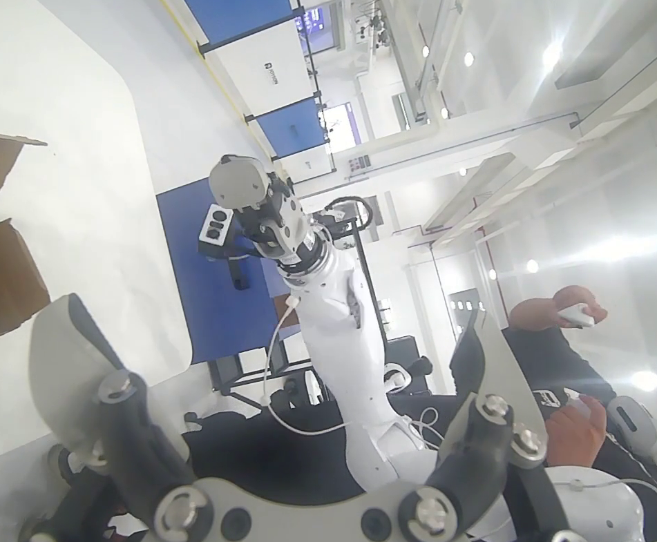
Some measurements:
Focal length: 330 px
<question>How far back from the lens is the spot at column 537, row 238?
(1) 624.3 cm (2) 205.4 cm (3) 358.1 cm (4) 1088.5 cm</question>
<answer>1</answer>
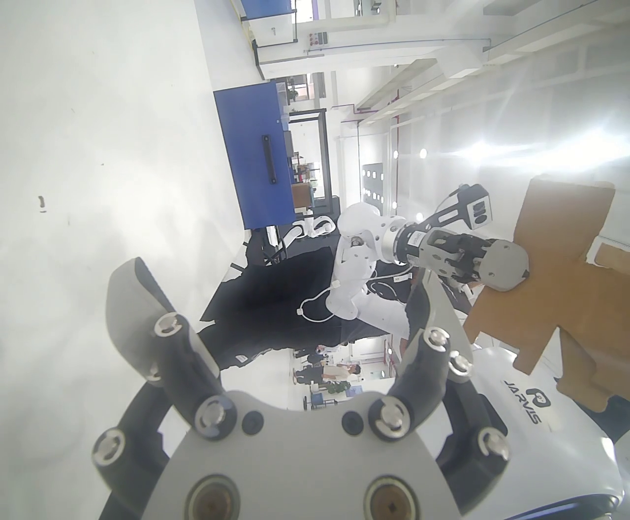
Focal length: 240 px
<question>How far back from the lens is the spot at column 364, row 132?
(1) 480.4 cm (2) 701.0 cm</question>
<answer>2</answer>
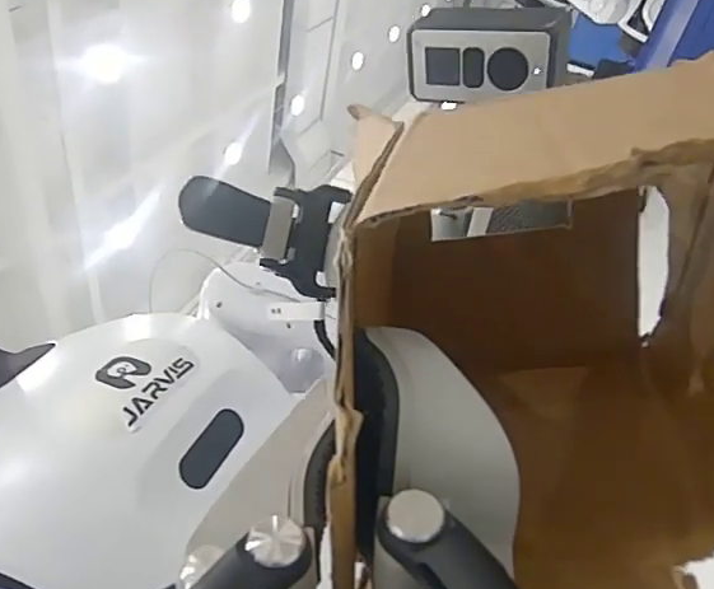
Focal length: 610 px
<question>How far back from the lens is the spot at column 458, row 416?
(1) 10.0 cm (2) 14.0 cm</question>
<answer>1</answer>
